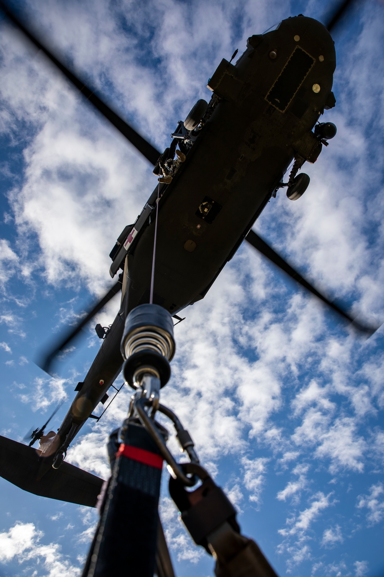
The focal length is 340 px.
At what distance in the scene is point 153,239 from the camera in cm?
754

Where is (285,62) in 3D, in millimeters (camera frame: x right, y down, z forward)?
(1946, -4715, 7066)

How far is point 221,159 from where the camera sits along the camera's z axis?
7387 millimetres

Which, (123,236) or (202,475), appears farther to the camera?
(123,236)

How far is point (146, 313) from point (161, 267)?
5.37 m

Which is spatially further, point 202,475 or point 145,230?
point 145,230

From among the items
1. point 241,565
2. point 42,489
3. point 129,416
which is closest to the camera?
point 241,565

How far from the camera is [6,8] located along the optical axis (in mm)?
6883

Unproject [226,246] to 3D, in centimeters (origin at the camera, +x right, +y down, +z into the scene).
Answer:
(82, -99, 795)

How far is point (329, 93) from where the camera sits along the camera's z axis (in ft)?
24.8

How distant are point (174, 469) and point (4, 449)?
10.1 m

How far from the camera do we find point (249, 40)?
7152 millimetres

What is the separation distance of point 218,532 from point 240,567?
141 millimetres

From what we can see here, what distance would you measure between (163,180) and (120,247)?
2.25 metres

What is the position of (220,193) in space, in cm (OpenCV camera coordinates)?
(64, -210, 752)

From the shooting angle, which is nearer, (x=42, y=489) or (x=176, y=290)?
(x=176, y=290)

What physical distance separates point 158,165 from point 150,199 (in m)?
0.84

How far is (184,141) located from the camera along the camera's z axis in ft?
25.4

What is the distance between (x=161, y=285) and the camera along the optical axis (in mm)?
7496

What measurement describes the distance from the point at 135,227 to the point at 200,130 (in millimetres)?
2603

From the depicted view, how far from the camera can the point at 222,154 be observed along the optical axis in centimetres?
738

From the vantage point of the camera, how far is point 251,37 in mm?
7133

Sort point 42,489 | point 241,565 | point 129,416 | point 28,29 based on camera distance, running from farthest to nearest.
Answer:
1. point 42,489
2. point 28,29
3. point 129,416
4. point 241,565
